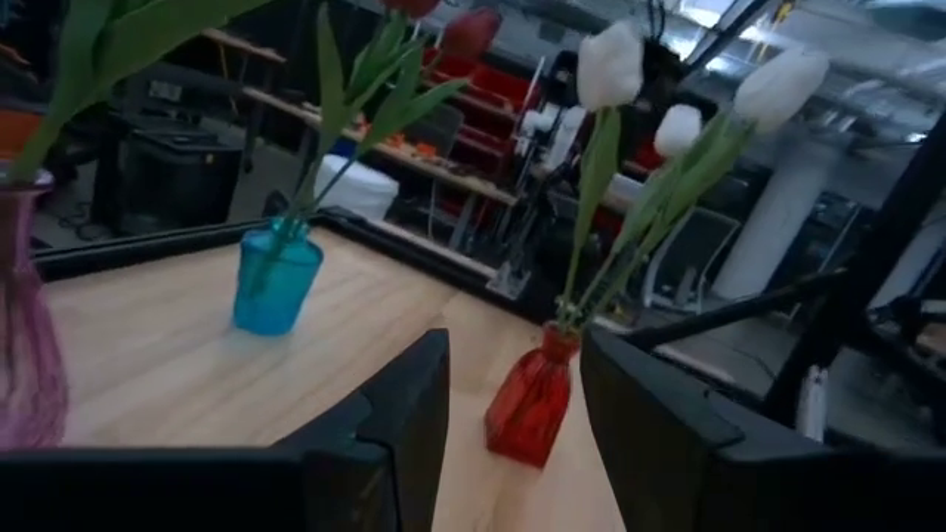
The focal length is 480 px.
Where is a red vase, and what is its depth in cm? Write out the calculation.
Position in the image: (529, 401)
Edge pixels: (509, 457), (557, 329)
Apparent span = √((557 - 509)² + (457 - 329)²) = 137 px
Physical span ≈ 11.1 cm
Distance from the camera = focal length · physical span / apparent span = 480 · 11.1 / 137 = 38.9 cm
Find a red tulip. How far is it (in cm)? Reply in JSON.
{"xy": [470, 30], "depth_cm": 37.1}
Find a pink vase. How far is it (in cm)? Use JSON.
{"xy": [34, 393], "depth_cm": 23.0}
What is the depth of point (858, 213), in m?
4.399
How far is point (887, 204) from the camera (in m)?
0.590
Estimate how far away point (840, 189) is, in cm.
439.4
